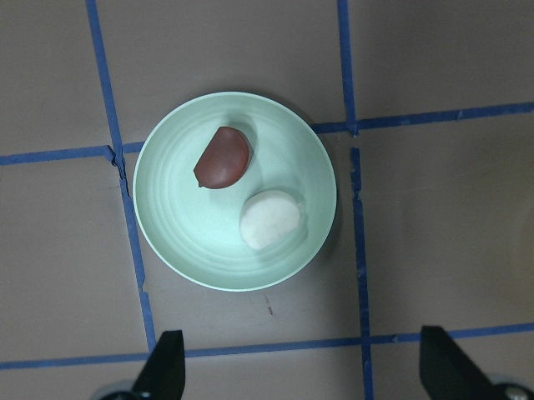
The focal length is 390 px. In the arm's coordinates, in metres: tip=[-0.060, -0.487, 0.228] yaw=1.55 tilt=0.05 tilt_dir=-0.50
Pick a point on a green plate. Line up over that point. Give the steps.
Green plate: pixel (188, 221)
Going straight down, the gripper lands at: (288, 227)
Gap right in the image ≈ -0.105 m
Gap up in the image ≈ 0.001 m
Image right, in the arm's axes = (cos(yaw), sin(yaw)) = (cos(1.55), sin(1.55)) = (0.021, 1.000)
Image up, in the arm's axes = (-sin(yaw), cos(yaw)) = (-1.000, 0.021)
Move = gap right × image right + gap up × image up = -0.105 × (0.021, 1.000) + 0.001 × (-1.000, 0.021) = (-0.003, -0.105) m
New position = tip + move = (-0.060, -0.487) + (-0.003, -0.105) = (-0.063, -0.592) m
Distance to move = √((-0.003)² + (-0.105)²) = 0.105 m
Lined up to begin with (within 0.02 m)? 0.105 ≥ 0.02, so no
